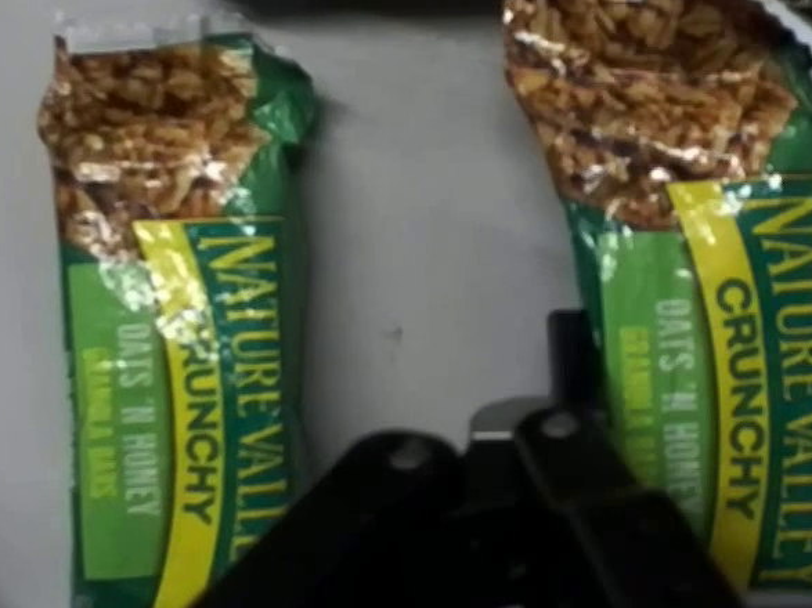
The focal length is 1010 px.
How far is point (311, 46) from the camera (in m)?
0.193
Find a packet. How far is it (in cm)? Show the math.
Location: (179, 108)
Edges: (68, 365), (297, 350)
Span in pixels = sqrt((297 - 68)^2 + (365 - 350)^2) = 229 px
Physical span ≈ 3.7 cm
Distance from the camera = focal length * physical span / span in pixels = 1010 * 3.7 / 229 = 16.3 cm
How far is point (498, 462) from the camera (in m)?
0.130
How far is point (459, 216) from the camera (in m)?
0.194
